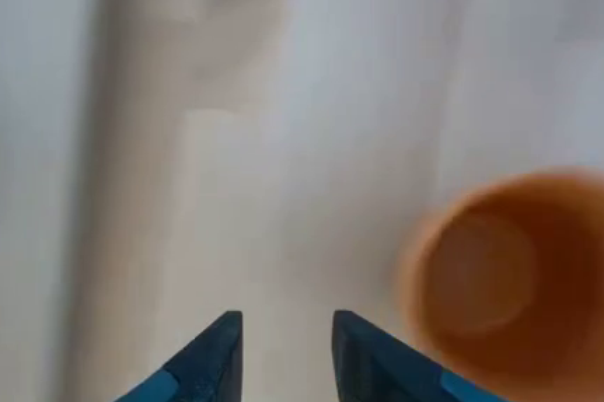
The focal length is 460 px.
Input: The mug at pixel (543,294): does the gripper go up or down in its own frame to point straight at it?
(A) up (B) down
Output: B
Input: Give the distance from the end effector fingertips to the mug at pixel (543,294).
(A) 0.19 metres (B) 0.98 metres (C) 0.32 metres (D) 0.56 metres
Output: A
